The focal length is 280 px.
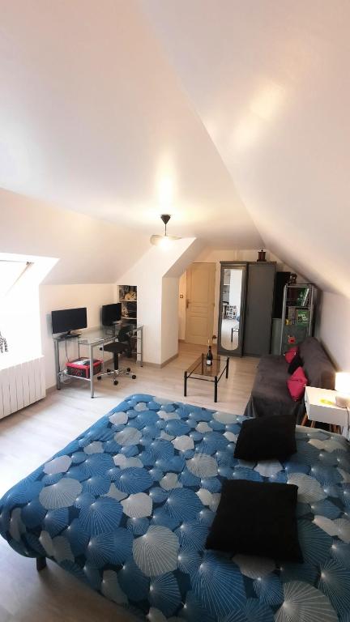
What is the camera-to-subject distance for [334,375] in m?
2.82

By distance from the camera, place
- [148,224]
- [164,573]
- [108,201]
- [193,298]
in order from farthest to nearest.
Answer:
[193,298] → [148,224] → [108,201] → [164,573]

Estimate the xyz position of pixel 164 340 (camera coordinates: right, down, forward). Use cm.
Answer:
(-20, 55, 521)

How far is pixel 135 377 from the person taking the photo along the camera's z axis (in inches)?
184

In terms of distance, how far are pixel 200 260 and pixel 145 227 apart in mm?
2914

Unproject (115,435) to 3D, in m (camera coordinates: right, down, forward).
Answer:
(-0.45, 0.94, 2.14)

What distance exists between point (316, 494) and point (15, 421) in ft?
10.3

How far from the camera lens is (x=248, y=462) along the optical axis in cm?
189

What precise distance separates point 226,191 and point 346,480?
207 cm

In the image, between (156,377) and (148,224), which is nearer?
(148,224)

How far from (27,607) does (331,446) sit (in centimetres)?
207

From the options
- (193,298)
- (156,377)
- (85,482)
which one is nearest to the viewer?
(85,482)

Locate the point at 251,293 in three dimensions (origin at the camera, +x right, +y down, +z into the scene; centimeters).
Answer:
(151, -34, 558)

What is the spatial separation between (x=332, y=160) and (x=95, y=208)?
2416 mm

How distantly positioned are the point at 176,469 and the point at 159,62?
2.02 metres

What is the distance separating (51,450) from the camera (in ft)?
9.13

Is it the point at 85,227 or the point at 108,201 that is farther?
the point at 85,227

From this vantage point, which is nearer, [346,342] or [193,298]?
[346,342]

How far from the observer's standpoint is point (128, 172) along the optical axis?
5.79 feet

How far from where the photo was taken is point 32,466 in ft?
8.42

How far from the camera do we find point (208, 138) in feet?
4.31

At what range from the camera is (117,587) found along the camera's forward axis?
1237mm

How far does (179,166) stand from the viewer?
167 centimetres
